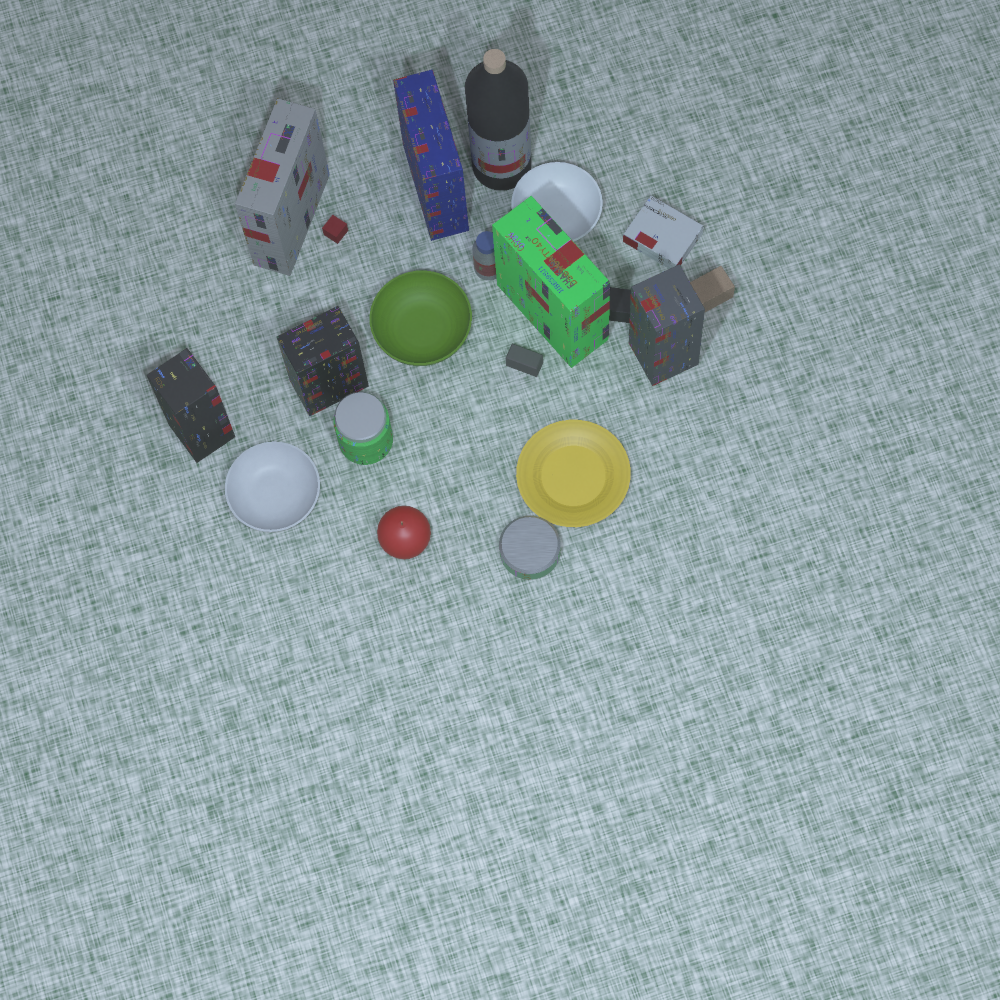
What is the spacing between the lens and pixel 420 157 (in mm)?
3388

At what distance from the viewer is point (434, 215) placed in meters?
3.489

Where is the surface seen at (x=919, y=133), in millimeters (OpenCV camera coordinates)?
(616, -538, 3595)

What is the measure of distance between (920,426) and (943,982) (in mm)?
775

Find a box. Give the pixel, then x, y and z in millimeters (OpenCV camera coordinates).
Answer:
(663, 233), at (235, -384, 3523)

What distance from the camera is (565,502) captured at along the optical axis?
3.421m

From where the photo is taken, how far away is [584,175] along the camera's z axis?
3.560m

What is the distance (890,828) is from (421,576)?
72.4cm

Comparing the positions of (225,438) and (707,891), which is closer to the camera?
(707,891)

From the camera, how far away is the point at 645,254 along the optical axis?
3.543 m

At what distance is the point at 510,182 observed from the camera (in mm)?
3566

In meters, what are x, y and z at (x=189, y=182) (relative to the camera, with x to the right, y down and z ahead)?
(-0.458, -0.468, 3.608)

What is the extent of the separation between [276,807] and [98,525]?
0.482 meters

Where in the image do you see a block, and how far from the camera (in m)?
[335, 229], 3.549 m

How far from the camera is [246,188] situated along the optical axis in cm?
337.4

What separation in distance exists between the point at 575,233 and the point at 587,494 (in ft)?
1.307

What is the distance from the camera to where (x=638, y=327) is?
3.387 m
